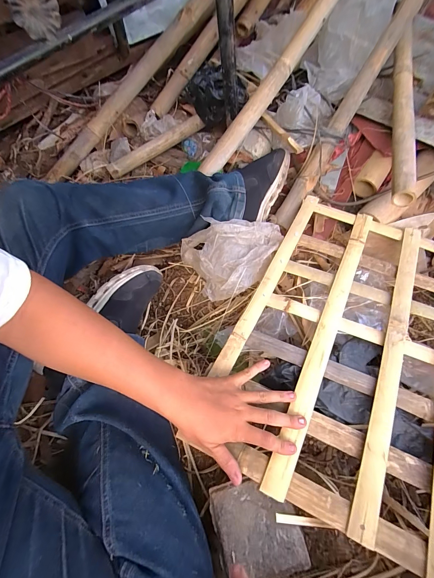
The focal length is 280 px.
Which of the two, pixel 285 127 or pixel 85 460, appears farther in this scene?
pixel 285 127

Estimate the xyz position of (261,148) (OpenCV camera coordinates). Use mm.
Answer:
(112, -353, 693)

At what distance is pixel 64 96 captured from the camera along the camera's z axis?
0.77 metres

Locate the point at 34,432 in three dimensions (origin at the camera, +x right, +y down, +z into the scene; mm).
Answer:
(-294, 230, 476)

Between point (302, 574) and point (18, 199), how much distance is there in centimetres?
67.5

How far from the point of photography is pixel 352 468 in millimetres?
419

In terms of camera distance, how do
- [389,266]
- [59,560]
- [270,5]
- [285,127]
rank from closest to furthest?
[59,560] → [389,266] → [285,127] → [270,5]

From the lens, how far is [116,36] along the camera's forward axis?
2.703 feet

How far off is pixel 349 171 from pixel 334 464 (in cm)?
63.5

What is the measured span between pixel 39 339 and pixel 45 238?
0.24m

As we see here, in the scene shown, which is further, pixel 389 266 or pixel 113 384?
pixel 389 266

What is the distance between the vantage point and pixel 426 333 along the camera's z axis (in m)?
0.53

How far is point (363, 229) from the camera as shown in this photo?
57.7cm

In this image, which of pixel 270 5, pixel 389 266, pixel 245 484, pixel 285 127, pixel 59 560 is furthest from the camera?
pixel 270 5

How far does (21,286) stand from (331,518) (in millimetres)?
428

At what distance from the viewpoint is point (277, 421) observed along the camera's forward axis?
371mm

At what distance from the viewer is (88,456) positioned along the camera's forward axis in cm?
39.3

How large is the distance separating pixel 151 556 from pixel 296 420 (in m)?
0.21

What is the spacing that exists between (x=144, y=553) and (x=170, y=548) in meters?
0.03

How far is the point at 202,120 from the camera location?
0.76 m

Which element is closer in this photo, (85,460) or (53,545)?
(53,545)

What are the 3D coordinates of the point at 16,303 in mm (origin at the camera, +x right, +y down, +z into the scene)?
(-202, 14, 291)

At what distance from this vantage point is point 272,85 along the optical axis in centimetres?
63.0
